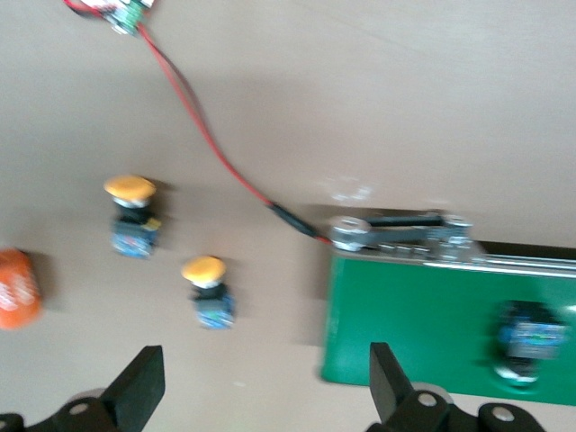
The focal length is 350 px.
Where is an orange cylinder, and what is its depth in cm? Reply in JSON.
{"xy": [21, 306], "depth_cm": 38.8}
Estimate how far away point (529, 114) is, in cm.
29.9
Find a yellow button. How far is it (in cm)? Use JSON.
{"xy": [202, 270], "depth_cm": 36.7}
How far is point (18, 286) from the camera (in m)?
0.380
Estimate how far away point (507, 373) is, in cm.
32.8
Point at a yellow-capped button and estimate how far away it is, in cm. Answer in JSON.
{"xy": [129, 188], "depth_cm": 33.1}
